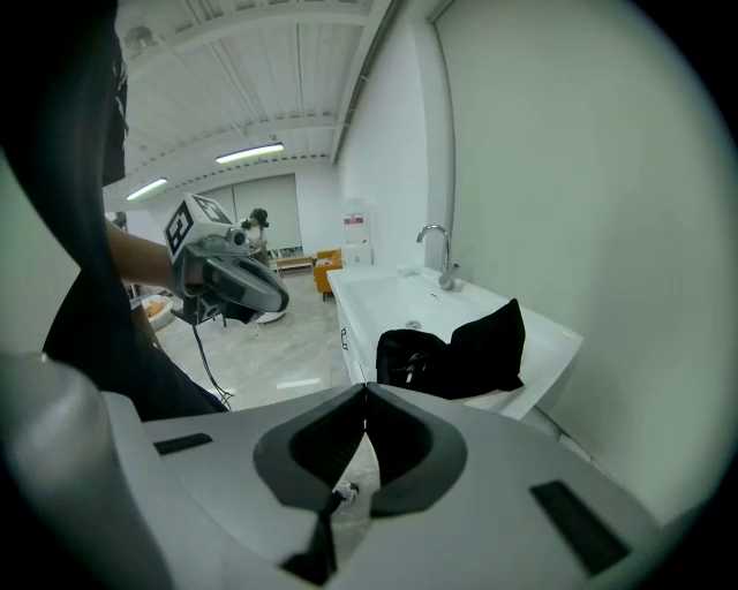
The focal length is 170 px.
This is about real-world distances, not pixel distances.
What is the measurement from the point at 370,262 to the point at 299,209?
3.045 m

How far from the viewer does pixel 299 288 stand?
296.8 centimetres

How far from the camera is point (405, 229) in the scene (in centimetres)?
105.3

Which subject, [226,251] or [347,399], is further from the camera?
[226,251]

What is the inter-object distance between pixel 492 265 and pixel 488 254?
5.5cm

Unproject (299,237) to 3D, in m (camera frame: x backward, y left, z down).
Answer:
(-3.999, 1.689, -1.423)

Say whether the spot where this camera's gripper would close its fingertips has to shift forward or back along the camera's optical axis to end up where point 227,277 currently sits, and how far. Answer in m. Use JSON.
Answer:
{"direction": "forward", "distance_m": 0.049}

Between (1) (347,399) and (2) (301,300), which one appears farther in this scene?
(2) (301,300)

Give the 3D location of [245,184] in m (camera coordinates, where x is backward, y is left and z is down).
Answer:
(-3.275, 2.983, -2.695)

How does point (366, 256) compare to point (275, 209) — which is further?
point (275, 209)

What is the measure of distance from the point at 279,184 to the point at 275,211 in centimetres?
65.6

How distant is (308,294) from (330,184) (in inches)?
108.11

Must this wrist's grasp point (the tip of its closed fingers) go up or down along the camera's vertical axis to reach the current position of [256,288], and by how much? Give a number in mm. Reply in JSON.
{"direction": "up", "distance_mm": 60}

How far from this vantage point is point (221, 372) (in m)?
1.169

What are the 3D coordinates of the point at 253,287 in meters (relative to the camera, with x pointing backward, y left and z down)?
(-0.164, 0.121, -0.009)

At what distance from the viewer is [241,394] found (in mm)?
1009

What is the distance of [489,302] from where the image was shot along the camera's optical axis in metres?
0.537

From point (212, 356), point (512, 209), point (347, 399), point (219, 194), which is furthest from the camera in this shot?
point (219, 194)

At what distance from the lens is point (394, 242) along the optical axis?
124.1 centimetres

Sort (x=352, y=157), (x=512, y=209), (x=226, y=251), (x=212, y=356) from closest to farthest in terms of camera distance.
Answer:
(x=226, y=251) < (x=512, y=209) < (x=212, y=356) < (x=352, y=157)

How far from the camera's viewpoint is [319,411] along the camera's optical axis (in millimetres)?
74

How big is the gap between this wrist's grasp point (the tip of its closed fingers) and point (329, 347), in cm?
154.5

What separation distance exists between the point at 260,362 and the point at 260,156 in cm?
414.4

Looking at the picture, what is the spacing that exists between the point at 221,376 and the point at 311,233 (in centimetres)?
357.7

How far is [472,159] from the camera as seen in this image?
609 millimetres

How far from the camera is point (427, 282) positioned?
79.2cm

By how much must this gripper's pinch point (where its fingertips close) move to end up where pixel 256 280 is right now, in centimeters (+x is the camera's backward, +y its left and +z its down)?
(-7.0, 11.8, -7.0)
